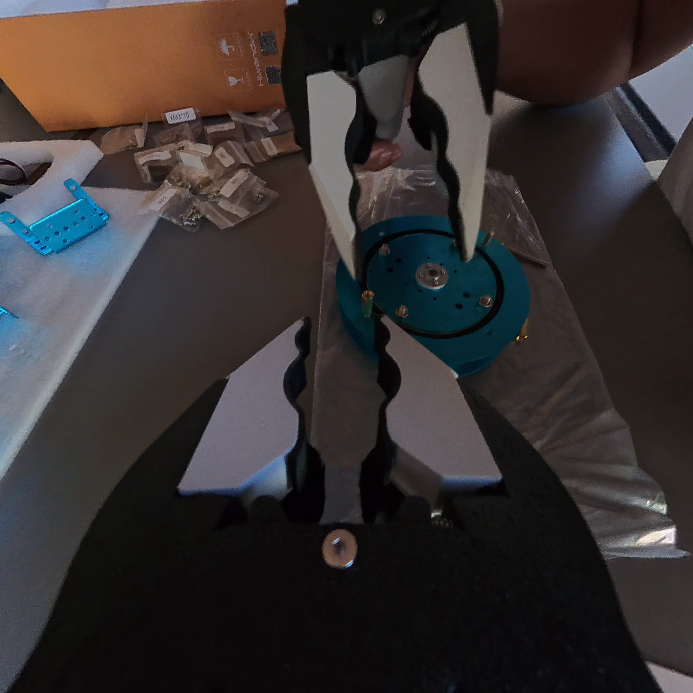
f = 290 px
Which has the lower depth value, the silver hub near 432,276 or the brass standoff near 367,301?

It looks like the brass standoff is nearer.

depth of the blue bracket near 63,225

The camera is 22.0 cm from the blue bracket near 63,225.

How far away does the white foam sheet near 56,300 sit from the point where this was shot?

I'd estimate 20.7 cm.

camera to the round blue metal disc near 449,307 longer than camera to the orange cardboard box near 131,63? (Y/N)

N

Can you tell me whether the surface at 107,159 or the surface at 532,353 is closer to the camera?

The surface at 532,353 is nearer the lens.

